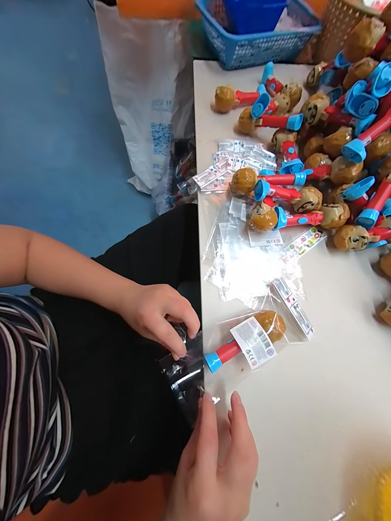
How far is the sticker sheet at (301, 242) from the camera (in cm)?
31.9
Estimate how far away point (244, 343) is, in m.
0.228
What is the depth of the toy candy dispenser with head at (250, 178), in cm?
32.4
